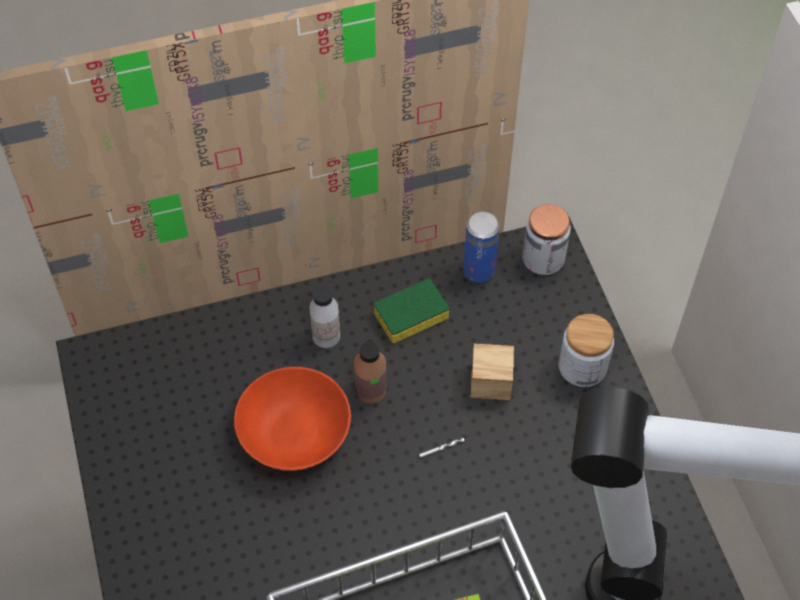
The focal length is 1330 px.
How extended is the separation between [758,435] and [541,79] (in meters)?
1.835

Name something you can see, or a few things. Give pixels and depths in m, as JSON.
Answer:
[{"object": "block", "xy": [492, 371], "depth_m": 2.057}]

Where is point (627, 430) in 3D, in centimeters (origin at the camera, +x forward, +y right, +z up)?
(152.5, 26.0, -14.9)

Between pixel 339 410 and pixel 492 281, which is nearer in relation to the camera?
pixel 339 410

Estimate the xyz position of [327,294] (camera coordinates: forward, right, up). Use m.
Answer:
(2.060, -0.112, 0.008)

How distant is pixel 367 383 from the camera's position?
6.707 feet

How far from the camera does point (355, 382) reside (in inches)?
81.70

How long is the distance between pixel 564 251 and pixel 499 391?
0.275 m

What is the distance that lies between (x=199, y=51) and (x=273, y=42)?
0.398 feet

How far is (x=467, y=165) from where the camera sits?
258.7 centimetres

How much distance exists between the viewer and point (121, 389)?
83.07 inches

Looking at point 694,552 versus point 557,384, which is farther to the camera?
point 557,384

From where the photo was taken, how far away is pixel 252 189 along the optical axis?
245.6 centimetres

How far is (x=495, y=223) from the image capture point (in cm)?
212.3

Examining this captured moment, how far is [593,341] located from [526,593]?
395mm

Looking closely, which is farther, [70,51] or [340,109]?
[70,51]

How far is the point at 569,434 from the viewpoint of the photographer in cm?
206.7

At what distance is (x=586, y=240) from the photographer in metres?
3.028
